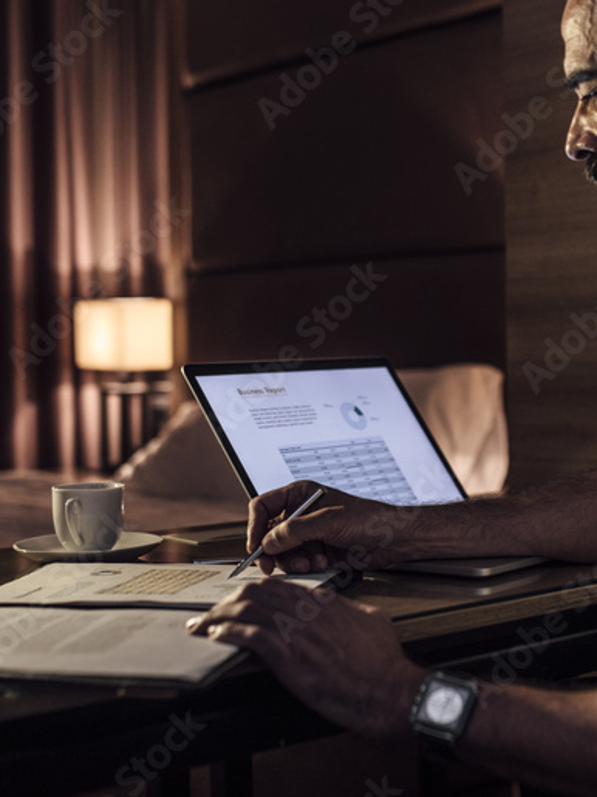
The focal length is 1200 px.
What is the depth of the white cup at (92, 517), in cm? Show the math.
Endpoints: (52, 516), (123, 516)
True size: about 8.3 cm
Size in pixels = 123 - 52 = 71 px
Depth = focal length * true size / size in pixels = 1200 * 8.3 / 71 = 140.3 cm
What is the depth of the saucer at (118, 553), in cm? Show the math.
Endpoints: (12, 546), (161, 543)
True size: about 17.4 cm
Size in pixels = sqrt((161 - 12)^2 + (546 - 543)^2) = 149 px
Depth = focal length * true size / size in pixels = 1200 * 17.4 / 149 = 140.1 cm
